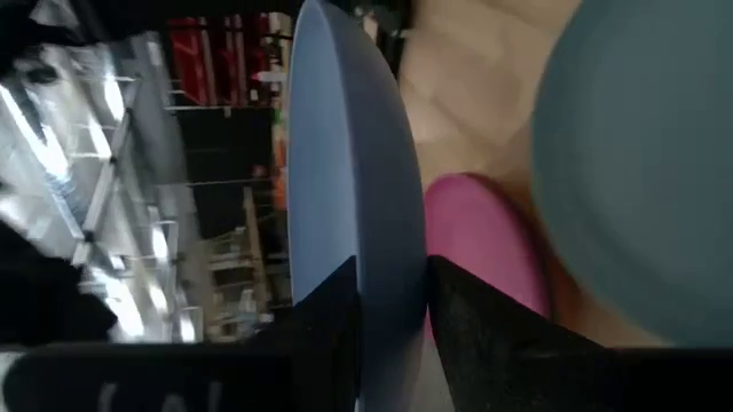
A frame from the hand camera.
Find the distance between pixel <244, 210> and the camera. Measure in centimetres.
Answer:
Around 433.1 cm.
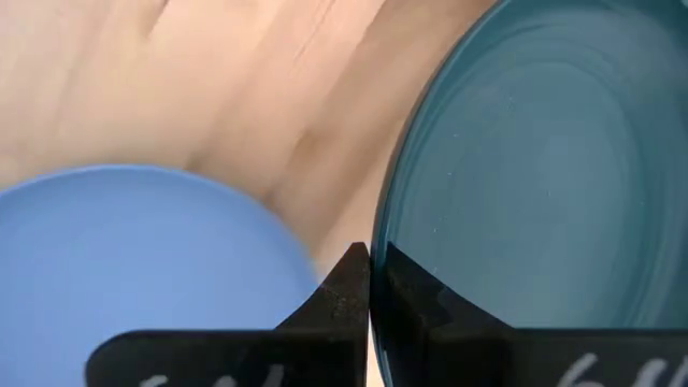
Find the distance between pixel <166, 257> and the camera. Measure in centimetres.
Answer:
Around 18.5 cm.
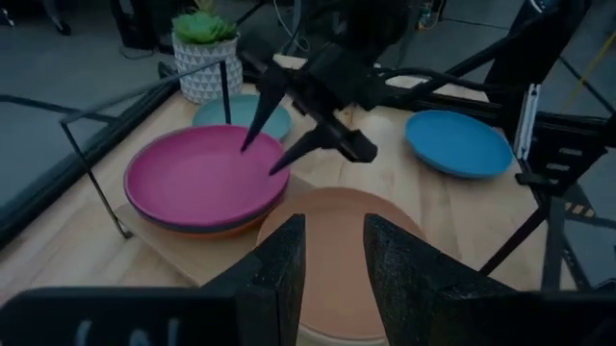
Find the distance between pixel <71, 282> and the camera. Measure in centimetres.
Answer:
Around 34.7 cm.
